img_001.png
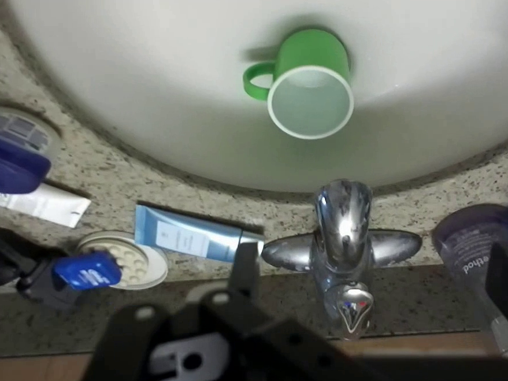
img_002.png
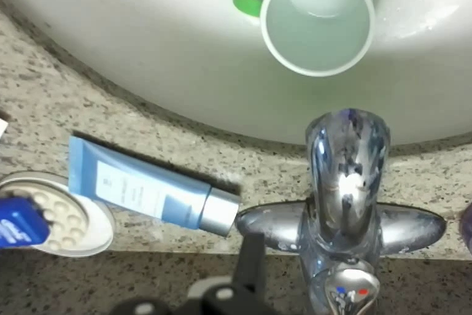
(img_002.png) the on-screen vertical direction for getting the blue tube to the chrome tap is down
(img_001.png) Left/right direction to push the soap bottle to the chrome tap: left.
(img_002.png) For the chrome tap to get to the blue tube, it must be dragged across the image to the left.
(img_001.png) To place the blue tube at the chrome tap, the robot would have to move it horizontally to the right in the image.
